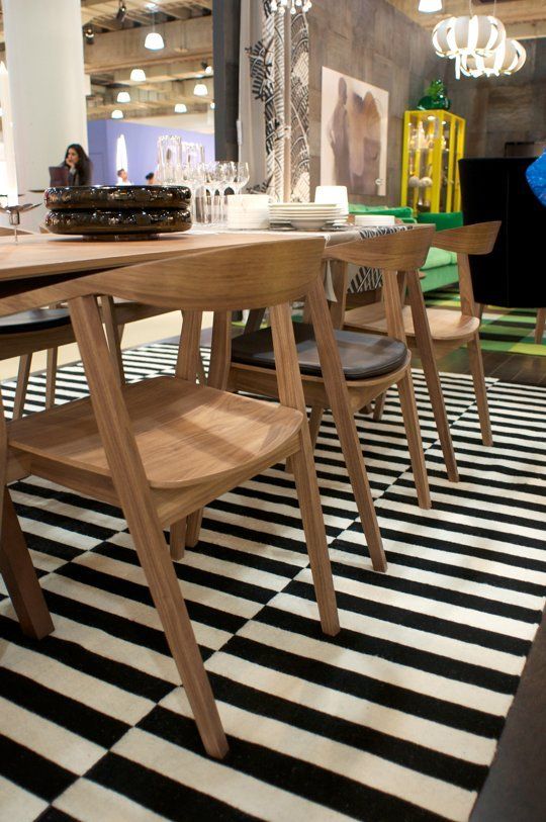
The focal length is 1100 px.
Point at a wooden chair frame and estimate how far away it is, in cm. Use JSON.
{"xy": [355, 390], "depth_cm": 235.1}
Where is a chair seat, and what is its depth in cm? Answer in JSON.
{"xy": [167, 432], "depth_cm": 195.4}
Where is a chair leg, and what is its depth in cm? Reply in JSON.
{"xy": [146, 523], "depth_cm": 172.8}
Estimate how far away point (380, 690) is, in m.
1.967
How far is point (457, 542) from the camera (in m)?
2.474
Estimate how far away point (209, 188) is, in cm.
298.8
